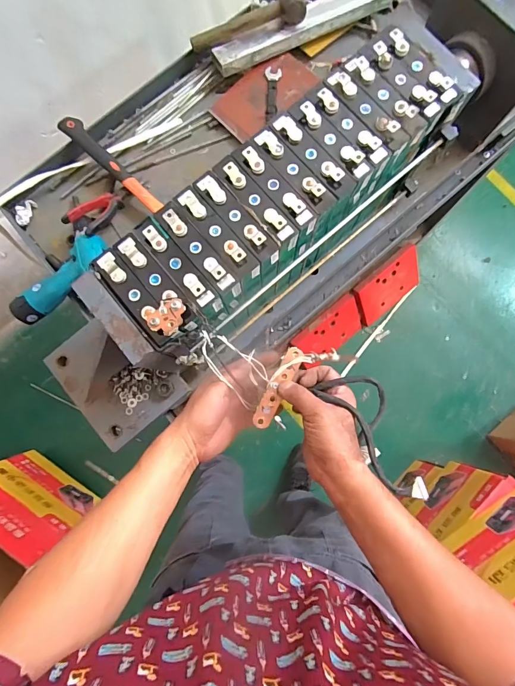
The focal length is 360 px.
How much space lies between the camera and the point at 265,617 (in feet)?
0.96

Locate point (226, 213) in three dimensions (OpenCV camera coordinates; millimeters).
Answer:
(-38, -158, 441)

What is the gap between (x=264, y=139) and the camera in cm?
44.5

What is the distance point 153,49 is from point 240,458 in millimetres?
1413

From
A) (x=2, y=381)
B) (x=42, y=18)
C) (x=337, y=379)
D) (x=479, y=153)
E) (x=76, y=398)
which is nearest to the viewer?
(x=337, y=379)

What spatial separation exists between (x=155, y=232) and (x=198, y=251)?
0.185 feet

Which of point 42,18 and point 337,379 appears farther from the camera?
point 42,18

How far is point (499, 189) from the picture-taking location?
1425mm

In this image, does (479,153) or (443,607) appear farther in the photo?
(479,153)

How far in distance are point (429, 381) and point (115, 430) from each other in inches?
46.29

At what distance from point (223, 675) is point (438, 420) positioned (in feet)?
4.42

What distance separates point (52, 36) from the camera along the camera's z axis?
0.98 metres

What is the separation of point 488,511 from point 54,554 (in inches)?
35.02

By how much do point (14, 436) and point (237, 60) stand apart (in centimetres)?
148.2

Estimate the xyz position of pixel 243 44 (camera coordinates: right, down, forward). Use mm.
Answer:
(-29, -623, 753)

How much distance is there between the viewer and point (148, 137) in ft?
2.58

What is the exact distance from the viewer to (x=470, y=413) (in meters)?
1.34

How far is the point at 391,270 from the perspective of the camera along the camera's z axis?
1.28 metres

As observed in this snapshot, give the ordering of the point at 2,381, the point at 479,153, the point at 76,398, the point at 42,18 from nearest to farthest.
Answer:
the point at 76,398 → the point at 479,153 → the point at 42,18 → the point at 2,381

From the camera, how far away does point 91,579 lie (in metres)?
0.31

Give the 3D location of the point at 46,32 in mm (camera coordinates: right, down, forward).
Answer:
(-567, -836, 971)

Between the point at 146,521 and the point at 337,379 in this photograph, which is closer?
the point at 146,521

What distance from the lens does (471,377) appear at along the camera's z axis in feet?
4.43
